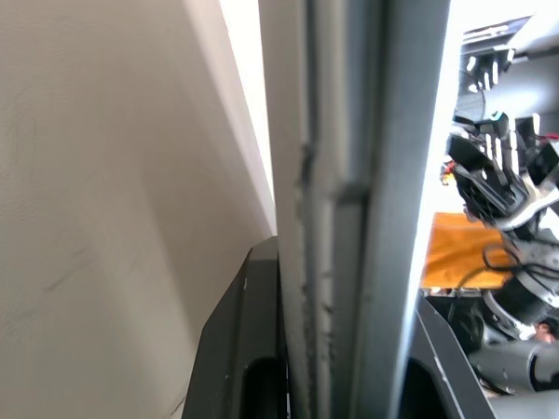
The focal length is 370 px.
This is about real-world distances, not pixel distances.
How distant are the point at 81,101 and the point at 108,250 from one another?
0.04 metres

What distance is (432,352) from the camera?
0.213ft

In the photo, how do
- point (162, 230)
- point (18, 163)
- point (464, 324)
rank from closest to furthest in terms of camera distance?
point (18, 163) → point (162, 230) → point (464, 324)

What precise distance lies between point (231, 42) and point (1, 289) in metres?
0.18

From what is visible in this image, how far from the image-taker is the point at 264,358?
6.1 cm

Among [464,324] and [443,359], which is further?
[464,324]

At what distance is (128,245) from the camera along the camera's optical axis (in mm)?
108

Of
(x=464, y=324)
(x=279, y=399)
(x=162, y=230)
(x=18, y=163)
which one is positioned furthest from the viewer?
(x=464, y=324)

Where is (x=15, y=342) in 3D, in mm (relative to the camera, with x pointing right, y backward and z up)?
(-60, -81, -30)

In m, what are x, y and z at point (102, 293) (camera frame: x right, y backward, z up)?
(-0.048, -0.099, -0.023)

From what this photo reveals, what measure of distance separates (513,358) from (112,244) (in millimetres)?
431

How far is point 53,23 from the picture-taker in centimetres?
10.2

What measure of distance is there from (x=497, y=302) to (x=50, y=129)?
474 mm

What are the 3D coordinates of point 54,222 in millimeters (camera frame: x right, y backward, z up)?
(-57, -93, -3)

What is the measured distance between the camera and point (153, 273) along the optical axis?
0.11 meters

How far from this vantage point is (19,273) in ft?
0.28

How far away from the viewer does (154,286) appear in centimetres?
11.3

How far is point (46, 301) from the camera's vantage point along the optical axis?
88mm

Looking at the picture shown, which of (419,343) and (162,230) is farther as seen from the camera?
(162,230)

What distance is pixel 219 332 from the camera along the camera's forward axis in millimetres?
64

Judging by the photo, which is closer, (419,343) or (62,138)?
(419,343)

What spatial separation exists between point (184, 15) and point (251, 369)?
0.16m
